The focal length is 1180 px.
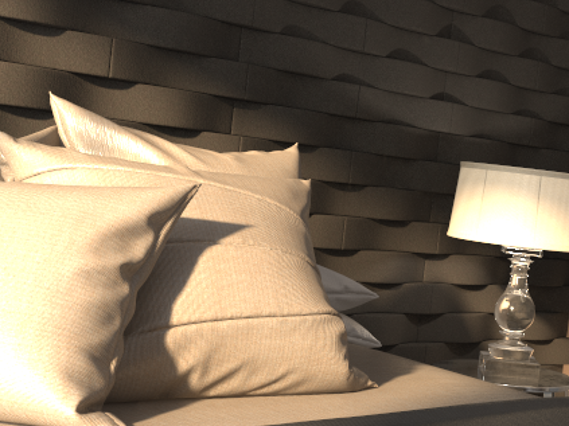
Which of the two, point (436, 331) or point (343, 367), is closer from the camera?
point (343, 367)

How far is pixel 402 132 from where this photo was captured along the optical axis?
3712 mm

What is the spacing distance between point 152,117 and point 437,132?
3.47 ft

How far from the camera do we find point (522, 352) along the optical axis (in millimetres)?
3503

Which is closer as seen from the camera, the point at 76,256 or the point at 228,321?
the point at 76,256

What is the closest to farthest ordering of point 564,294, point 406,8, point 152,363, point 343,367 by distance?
1. point 152,363
2. point 343,367
3. point 406,8
4. point 564,294

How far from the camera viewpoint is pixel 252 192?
2.32 metres

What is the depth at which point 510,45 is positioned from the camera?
398cm

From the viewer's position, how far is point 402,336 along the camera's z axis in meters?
3.84

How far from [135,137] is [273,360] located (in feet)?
2.13

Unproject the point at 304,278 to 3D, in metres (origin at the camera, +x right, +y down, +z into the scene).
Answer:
(0.04, 0.12, 2.23)

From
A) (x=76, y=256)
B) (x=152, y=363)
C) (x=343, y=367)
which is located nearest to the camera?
(x=76, y=256)

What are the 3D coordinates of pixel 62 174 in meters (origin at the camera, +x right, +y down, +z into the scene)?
(-0.37, -0.07, 2.21)

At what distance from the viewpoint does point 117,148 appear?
2548mm

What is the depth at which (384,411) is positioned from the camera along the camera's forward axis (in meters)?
2.13

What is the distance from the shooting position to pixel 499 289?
4.08 meters

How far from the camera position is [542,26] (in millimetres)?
4064

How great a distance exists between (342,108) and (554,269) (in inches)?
45.8

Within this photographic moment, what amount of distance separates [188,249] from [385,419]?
464 millimetres

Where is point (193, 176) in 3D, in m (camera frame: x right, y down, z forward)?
(-0.16, -0.07, 2.28)

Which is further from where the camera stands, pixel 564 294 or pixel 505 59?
pixel 564 294

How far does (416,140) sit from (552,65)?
2.39 ft

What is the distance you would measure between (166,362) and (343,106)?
1.67 meters
